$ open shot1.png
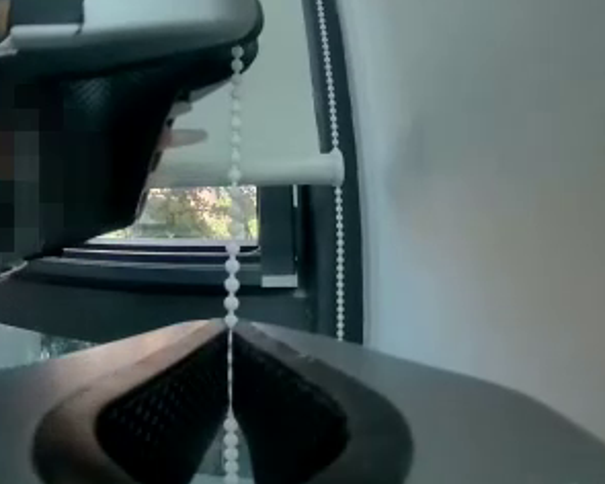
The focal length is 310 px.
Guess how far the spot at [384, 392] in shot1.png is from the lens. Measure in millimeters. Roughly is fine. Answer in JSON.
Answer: {"answer_mm": 58}
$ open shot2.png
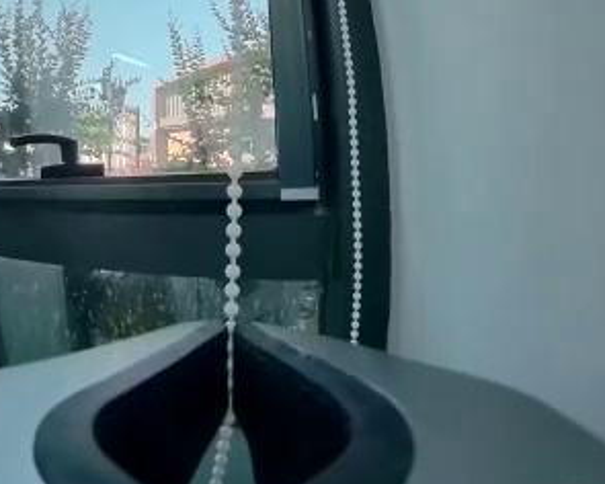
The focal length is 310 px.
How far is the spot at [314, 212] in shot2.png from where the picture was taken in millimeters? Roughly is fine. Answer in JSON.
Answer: {"answer_mm": 275}
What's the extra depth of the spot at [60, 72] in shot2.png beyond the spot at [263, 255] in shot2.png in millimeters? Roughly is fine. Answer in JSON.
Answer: {"answer_mm": 44}
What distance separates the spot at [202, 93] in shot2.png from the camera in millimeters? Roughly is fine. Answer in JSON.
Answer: {"answer_mm": 337}
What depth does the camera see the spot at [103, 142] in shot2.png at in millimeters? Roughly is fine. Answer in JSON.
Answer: {"answer_mm": 354}
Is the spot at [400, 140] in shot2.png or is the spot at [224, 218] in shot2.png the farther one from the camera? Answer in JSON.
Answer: {"answer": "spot at [224, 218] in shot2.png"}
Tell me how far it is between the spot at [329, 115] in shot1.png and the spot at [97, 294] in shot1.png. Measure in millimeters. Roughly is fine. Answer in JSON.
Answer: {"answer_mm": 282}
